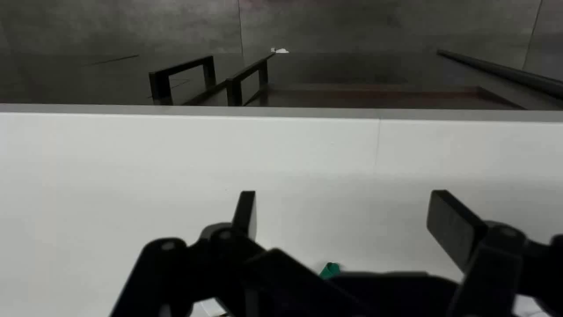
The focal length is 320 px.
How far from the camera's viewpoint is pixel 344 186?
12.92 inches

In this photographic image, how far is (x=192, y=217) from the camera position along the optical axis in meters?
0.37

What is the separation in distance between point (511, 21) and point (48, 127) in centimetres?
180.0

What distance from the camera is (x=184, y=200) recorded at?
1.200ft

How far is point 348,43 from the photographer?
5.220 feet

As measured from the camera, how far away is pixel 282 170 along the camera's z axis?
0.33 meters

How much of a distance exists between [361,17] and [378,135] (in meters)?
1.43

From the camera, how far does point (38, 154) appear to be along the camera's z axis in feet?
1.21

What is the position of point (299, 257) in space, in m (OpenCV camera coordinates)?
(0.019, 0.113, 0.374)

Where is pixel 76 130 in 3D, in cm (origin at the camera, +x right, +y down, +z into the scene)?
(-22.3, -3.3, 34.9)

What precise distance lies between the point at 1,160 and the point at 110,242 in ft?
0.51

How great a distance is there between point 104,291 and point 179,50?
1.49m

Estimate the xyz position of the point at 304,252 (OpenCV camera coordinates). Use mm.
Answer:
(25, 106, 370)

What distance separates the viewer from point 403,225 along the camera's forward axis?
33.6cm

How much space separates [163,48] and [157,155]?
1.56 m

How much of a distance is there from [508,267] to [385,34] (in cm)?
165.3

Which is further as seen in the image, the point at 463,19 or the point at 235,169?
the point at 463,19

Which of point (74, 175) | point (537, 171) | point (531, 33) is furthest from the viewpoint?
point (531, 33)

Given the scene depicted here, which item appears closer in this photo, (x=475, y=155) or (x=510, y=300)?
(x=510, y=300)

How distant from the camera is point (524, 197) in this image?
303 mm

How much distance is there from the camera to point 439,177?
1.012 feet

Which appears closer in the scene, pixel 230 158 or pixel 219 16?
pixel 230 158

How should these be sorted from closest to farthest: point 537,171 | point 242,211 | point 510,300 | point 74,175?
point 510,300
point 242,211
point 537,171
point 74,175
